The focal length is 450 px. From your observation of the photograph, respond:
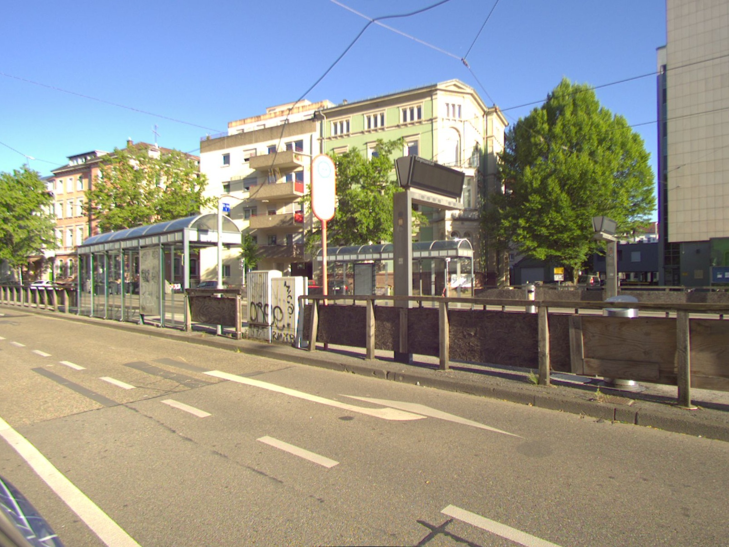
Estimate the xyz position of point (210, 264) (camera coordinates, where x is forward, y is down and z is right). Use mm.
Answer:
(47149, -909, -15843)

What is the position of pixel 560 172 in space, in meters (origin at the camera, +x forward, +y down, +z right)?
(28.29, -6.16, 12.28)

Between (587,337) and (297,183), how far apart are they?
37.7m

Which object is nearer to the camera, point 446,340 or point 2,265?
point 446,340

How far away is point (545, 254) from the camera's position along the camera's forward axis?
30117 mm

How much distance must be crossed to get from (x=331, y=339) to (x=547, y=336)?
12.6 ft

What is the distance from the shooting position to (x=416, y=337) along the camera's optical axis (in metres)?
6.84

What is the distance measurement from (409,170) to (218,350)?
5299 millimetres

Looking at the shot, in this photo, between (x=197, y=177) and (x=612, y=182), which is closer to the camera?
(x=612, y=182)

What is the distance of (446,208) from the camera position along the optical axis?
8.20 metres

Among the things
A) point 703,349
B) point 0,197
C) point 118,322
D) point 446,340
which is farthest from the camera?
point 0,197

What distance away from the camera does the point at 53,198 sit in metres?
61.5

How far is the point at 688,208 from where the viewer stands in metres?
32.6

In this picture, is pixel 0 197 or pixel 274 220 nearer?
pixel 274 220

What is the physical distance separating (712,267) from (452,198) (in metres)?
28.0

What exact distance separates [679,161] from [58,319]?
1544 inches

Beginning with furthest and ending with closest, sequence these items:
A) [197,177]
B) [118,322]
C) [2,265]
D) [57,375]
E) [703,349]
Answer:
[2,265]
[197,177]
[118,322]
[57,375]
[703,349]

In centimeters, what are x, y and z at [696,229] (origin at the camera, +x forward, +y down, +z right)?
(3227, -309, 2387)

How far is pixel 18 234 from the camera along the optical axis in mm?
53194

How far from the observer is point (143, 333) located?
39.1ft

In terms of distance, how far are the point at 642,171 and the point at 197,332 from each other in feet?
101

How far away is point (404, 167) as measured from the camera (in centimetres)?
723

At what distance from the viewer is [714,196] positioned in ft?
104
